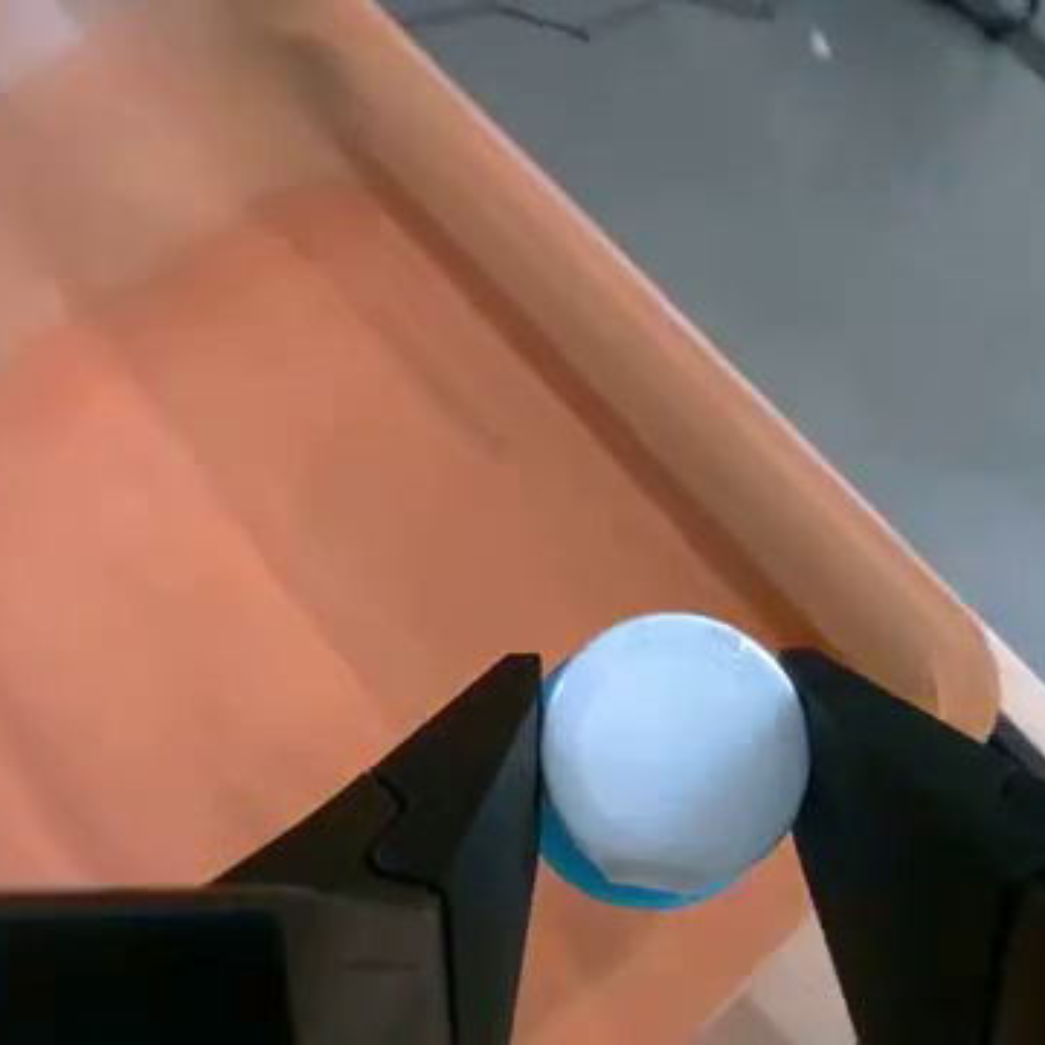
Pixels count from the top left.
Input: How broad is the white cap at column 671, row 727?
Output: approx. 2.6 cm
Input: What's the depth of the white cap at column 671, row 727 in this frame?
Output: approx. 8.9 cm
